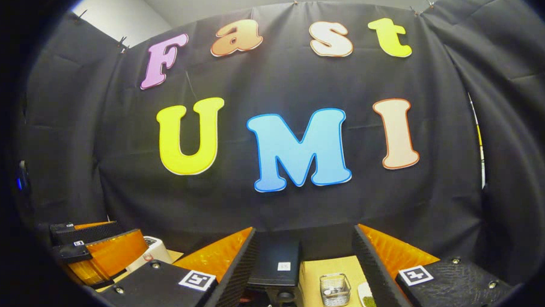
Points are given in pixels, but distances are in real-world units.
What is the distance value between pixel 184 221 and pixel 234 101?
1.854ft

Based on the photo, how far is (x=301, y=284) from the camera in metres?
0.367

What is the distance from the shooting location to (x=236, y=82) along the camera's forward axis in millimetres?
674

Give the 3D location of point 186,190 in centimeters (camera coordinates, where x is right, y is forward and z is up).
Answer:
(-33.8, 68.5, -16.1)

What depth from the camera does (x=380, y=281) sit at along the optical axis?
0.064 metres

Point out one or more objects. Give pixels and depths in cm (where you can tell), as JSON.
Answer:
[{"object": "oven", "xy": [277, 271], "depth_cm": 36.9}, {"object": "sectioned dish", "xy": [368, 296]}, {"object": "wire basket", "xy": [334, 289]}]

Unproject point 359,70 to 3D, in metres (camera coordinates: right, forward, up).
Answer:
(0.320, 0.617, 0.361)

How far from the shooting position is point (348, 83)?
62.3 cm

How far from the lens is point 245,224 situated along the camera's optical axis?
0.654m

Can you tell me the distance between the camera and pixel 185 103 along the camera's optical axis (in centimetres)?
69.8

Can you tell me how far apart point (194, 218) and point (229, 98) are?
0.536 meters

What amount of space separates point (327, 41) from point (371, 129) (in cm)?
44.1

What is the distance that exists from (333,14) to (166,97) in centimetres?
86.7

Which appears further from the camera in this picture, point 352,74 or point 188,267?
point 352,74

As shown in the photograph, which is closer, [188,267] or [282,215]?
[188,267]

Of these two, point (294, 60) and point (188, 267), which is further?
point (294, 60)

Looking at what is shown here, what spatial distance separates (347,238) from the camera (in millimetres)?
602

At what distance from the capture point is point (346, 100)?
0.623 meters
